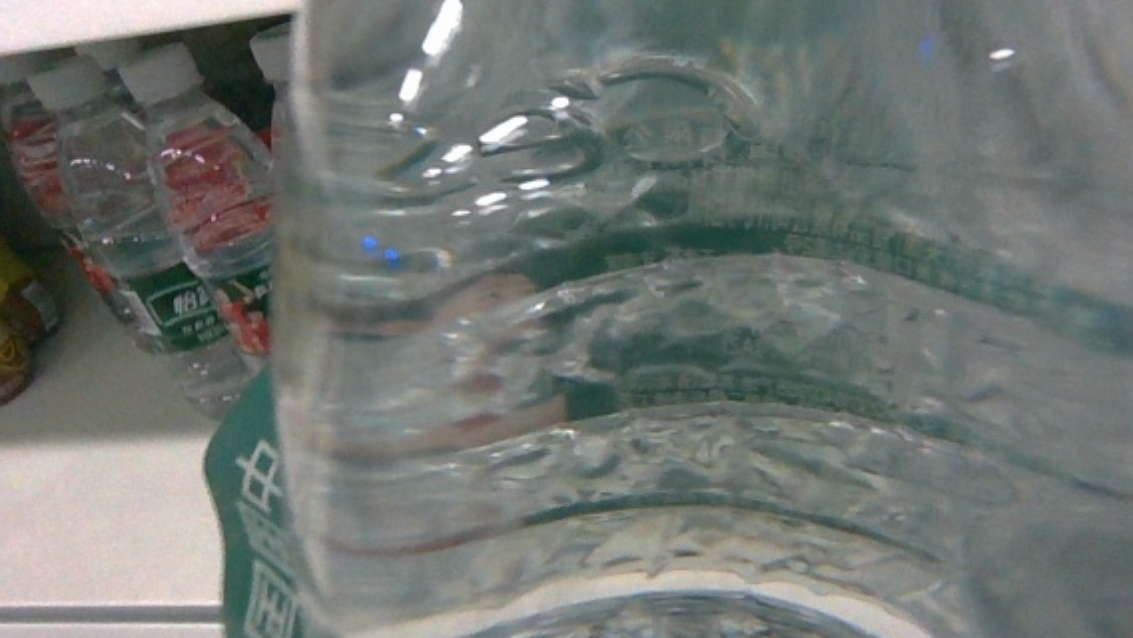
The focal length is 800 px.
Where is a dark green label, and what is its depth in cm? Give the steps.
Position in the image: (178, 310)
Edges: (156, 274), (193, 347)
Size in the image = √((193 − 156)² + (347 − 274)²) = 82 px
Actual size ≈ 4.8 cm
Distance = focal length × actual size / size in the image = 800 × 4.8 / 82 = 46.8 cm
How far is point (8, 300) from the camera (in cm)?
57.1
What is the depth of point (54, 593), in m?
0.408
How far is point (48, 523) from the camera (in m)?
0.451
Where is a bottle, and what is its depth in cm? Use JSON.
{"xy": [106, 182], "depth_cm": 41.0}
